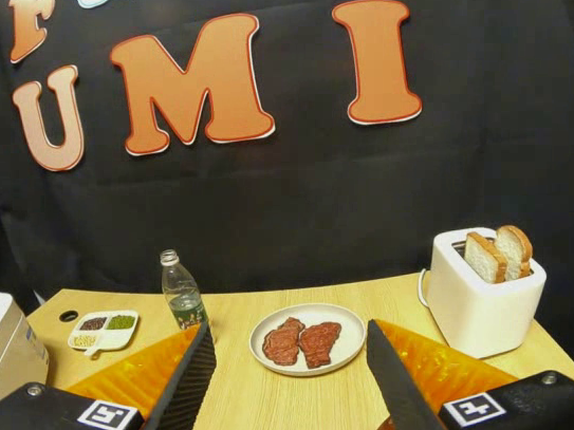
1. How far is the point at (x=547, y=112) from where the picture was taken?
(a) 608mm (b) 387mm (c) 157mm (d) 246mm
(a)
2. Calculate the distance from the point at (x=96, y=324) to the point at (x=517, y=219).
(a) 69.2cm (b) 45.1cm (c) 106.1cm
(c)
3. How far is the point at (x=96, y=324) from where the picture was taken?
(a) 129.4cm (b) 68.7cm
(b)
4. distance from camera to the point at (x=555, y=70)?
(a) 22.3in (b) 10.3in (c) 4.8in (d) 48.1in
(a)
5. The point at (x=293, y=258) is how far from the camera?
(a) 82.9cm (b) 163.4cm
(a)
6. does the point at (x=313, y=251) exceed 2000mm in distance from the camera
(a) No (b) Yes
(a)
